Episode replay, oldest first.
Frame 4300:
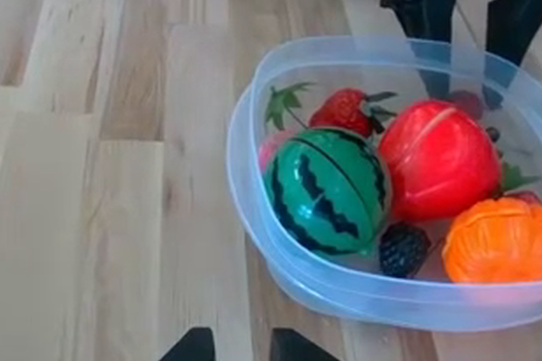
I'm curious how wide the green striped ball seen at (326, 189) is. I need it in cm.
4.9

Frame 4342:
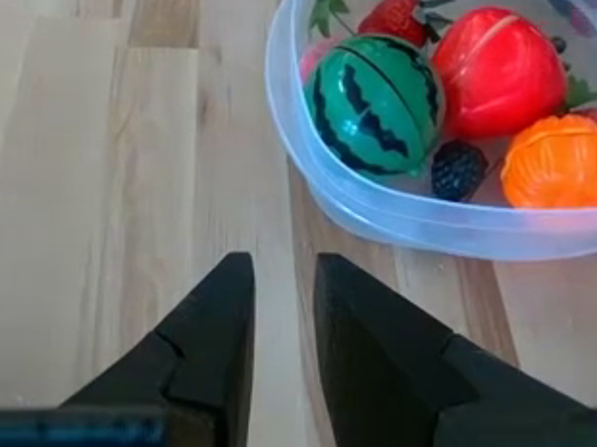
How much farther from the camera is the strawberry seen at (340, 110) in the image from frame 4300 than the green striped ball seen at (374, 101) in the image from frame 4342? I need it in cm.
6.6

